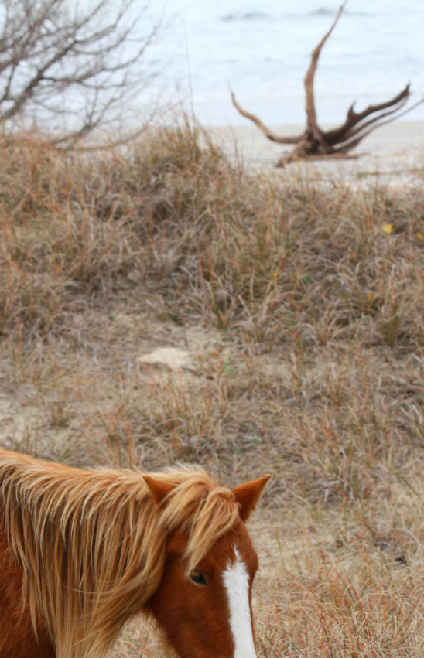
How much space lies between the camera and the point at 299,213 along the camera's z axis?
1290 cm

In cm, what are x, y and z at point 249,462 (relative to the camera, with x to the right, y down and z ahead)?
(22, 78, 967)

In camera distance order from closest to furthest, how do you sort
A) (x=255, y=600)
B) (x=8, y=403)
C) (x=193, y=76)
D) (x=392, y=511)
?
(x=255, y=600)
(x=392, y=511)
(x=8, y=403)
(x=193, y=76)

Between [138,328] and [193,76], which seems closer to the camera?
[138,328]

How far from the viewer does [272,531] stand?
28.3 feet

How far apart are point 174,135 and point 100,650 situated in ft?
31.8

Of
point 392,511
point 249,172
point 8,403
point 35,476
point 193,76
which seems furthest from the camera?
point 193,76

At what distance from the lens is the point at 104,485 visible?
15.1 feet

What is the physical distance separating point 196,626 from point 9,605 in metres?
0.52

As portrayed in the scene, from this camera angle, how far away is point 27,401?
10368 millimetres

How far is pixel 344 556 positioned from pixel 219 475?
5.55 feet

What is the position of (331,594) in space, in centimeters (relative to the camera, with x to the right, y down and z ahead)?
(49, 108, 672)

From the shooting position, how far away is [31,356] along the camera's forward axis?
427 inches

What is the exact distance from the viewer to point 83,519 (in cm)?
449

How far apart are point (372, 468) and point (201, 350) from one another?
7.36 ft

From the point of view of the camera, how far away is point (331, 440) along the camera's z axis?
9521 millimetres

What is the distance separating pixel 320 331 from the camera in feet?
36.7

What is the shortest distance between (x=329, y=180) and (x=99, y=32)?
4.66 meters

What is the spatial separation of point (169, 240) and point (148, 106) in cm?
304

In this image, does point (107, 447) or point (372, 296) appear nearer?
point (107, 447)

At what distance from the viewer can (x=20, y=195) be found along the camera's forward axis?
42.7 feet

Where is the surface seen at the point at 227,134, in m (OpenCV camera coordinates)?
(0.14, -1.75, 14.93)

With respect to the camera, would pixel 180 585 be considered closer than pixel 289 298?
Yes
